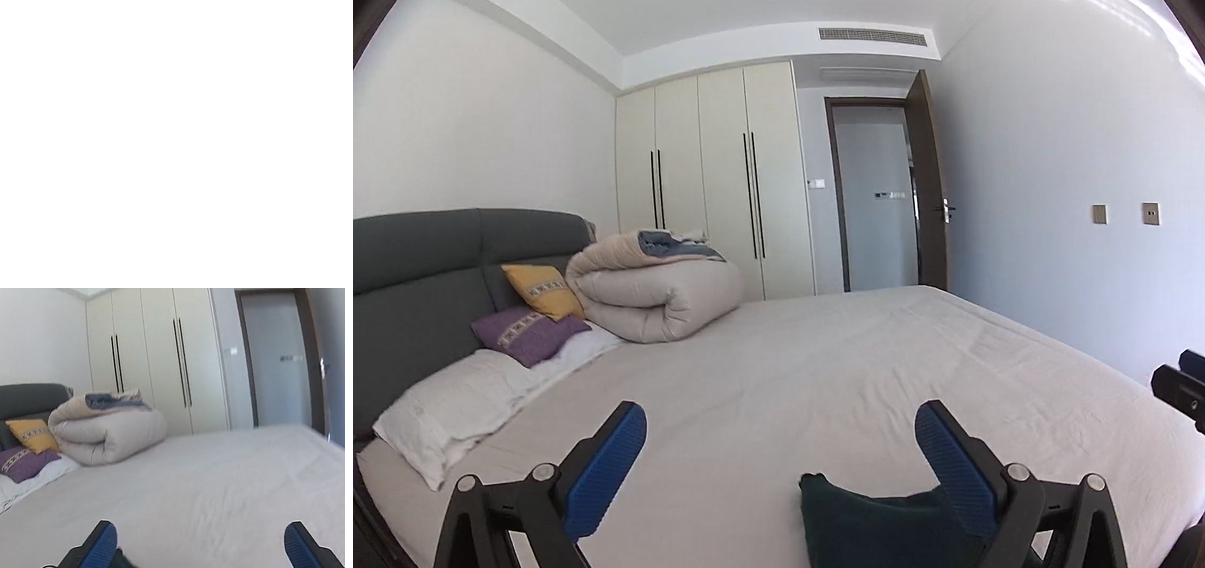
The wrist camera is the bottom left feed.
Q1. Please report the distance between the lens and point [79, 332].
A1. ~276 cm

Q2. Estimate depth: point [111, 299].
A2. ~274 cm

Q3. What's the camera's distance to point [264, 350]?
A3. ~355 cm

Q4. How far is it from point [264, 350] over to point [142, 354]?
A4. ~206 cm

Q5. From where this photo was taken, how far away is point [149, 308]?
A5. ~263 cm

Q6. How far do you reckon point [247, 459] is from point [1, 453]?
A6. ~145 cm

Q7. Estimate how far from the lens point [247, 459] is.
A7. ~105 cm

